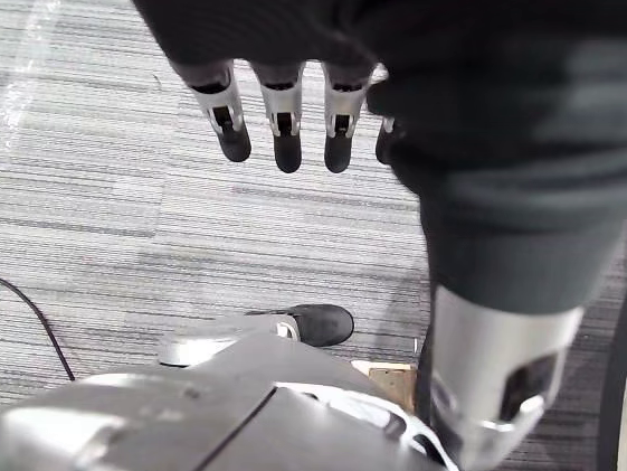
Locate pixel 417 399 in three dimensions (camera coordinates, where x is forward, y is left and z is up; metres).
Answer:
(0.521, -0.164, -0.260)

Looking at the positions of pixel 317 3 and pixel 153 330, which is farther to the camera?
pixel 153 330

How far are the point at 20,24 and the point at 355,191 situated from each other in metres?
0.726

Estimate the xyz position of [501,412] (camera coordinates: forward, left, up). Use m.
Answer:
(0.081, -0.046, -0.044)

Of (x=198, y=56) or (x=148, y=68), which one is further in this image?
(x=148, y=68)

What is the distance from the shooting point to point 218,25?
0.079 m

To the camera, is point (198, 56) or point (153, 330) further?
point (153, 330)

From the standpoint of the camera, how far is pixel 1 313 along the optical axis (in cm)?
56.1

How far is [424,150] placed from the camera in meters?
0.064

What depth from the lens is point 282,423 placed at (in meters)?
0.120

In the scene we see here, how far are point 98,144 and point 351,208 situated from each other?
1.513ft

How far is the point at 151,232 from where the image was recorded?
1.913 feet

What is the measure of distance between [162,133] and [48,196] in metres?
0.220

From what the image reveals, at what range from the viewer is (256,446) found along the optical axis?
0.345 ft

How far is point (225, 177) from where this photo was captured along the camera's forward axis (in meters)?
0.603

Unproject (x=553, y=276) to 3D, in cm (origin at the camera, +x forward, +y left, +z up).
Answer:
(6.2, -4.5, -0.8)

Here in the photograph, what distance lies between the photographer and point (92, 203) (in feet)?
1.955

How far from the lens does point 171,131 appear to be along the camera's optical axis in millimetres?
623

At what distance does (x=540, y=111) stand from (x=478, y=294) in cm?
3.6

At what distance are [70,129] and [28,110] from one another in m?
0.092

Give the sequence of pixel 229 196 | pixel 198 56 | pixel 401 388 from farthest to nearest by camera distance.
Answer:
pixel 229 196 > pixel 401 388 > pixel 198 56

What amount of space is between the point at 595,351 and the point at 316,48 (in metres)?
0.688

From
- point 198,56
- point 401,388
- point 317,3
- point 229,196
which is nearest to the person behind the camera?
point 317,3
